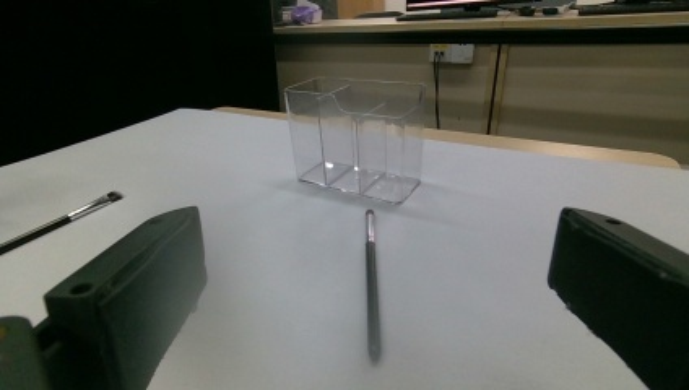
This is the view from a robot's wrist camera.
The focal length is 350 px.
Stitching this image onto the right end of a panorama, would the wall socket sit nearer the stitch line than the far edge?
no
Which half of the photo could you skip when looking for the wall socket, right or left?
left
